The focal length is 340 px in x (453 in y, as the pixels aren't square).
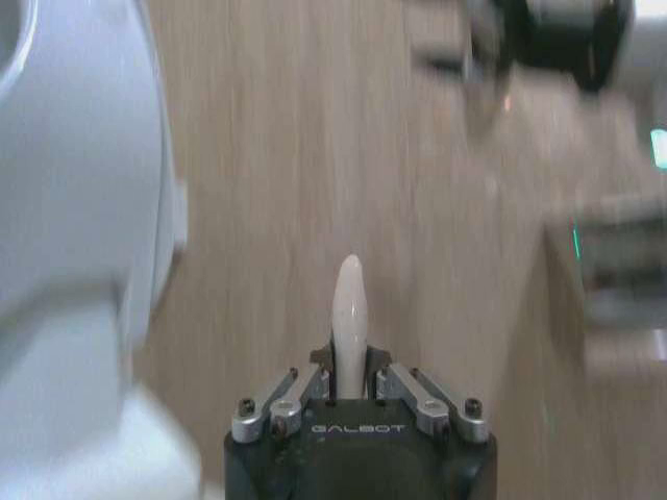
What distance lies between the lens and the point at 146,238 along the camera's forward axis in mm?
242

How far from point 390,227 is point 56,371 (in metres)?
0.38

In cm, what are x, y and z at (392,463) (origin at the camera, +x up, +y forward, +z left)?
(-4.9, 10.5, -1.8)

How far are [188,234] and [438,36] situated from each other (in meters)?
0.46

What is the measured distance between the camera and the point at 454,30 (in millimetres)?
469

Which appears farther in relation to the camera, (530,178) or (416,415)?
(530,178)

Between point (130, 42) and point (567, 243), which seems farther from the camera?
point (567, 243)

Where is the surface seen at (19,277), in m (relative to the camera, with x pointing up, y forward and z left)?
(-0.009, 0.176, 0.165)

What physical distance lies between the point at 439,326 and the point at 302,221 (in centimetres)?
23.1

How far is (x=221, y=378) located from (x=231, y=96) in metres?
0.35

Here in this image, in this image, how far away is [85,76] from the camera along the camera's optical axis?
0.660ft

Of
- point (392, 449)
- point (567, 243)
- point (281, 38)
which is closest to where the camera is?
point (392, 449)

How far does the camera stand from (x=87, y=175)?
0.664ft

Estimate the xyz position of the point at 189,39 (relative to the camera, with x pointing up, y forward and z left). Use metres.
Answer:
(0.282, 0.587, 0.256)

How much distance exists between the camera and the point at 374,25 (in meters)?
0.50

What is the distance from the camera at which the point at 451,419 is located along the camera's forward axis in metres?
0.12

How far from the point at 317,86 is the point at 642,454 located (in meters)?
0.56

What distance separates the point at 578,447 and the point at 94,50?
0.57 m

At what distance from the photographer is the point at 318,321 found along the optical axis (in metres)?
0.52

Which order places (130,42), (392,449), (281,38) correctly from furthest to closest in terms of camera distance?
1. (281,38)
2. (130,42)
3. (392,449)

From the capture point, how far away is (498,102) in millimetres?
450

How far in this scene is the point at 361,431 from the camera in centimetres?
11.7

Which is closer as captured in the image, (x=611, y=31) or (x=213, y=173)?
(x=611, y=31)
